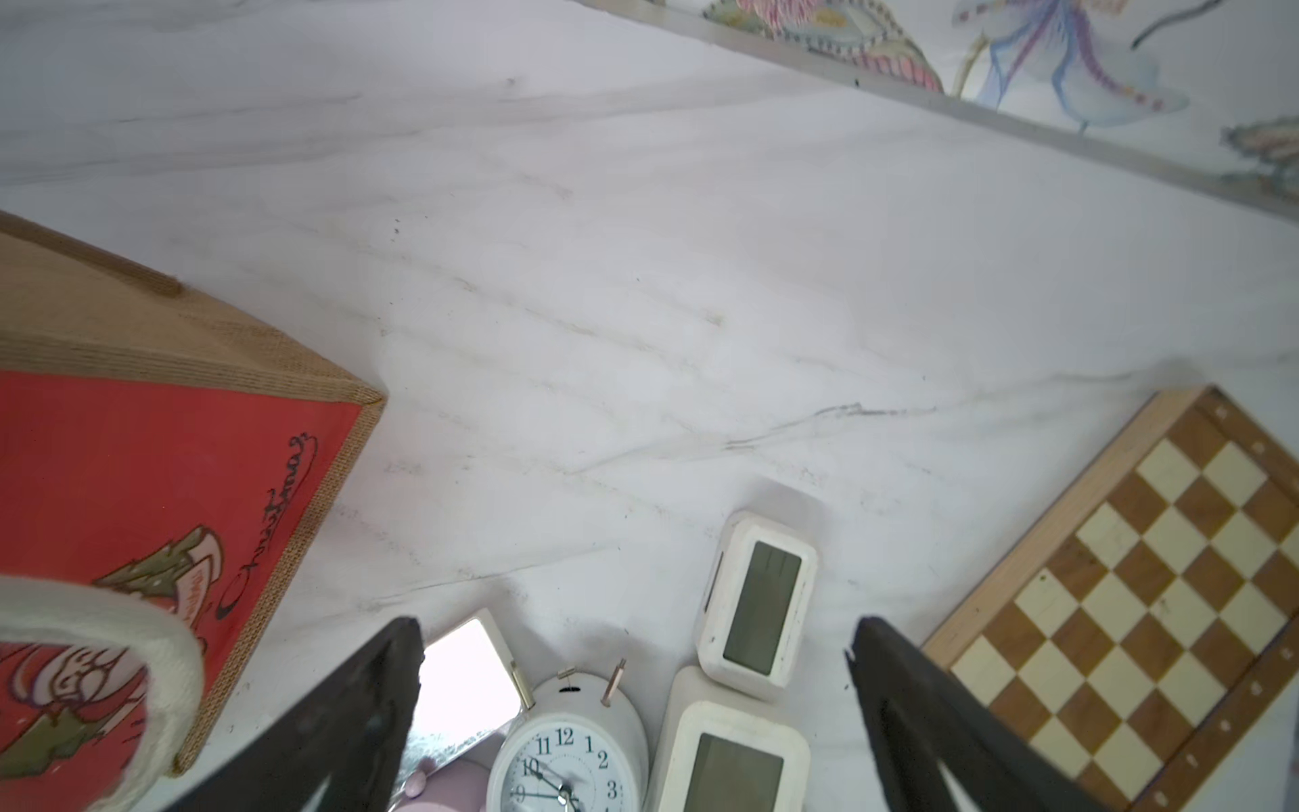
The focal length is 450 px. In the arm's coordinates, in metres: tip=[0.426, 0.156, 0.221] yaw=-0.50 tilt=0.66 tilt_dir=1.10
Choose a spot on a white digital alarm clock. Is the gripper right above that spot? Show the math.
White digital alarm clock: at (733, 759)
Going straight down, the gripper lands at: (643, 538)
Gap right in the picture ~ 0.047 m
Gap up in the picture ~ -0.099 m
Picture right, in the arm's axes = (cos(yaw), sin(yaw)) = (cos(-0.50), sin(-0.50)) = (0.878, -0.479)
Picture up, in the arm's axes = (-sin(yaw), cos(yaw)) = (0.479, 0.878)
Move = gap right * picture right + gap up * picture up = 0.047 * (0.878, -0.479) + (-0.099) * (0.479, 0.878) = (-0.006, -0.109) m
New position = tip + move = (0.426, 0.156) + (-0.006, -0.109) = (0.420, 0.047) m
Length of the move = sqrt((-0.006)**2 + (-0.109)**2) = 0.109 m
Lined up (within 0.02 m)? 0.109 >= 0.02, so no
